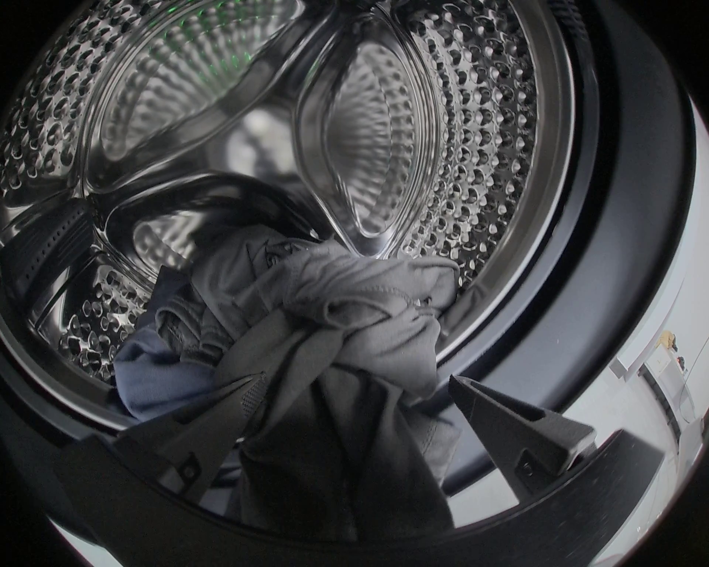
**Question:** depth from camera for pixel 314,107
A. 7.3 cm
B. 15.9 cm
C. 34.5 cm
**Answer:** B

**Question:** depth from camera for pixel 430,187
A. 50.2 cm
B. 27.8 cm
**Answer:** B

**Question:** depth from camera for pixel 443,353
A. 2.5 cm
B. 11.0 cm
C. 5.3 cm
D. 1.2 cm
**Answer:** B

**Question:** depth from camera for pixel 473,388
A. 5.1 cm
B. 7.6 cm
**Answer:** B

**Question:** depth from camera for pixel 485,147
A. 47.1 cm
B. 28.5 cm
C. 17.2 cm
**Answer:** C

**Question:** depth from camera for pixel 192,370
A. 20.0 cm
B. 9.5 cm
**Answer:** B

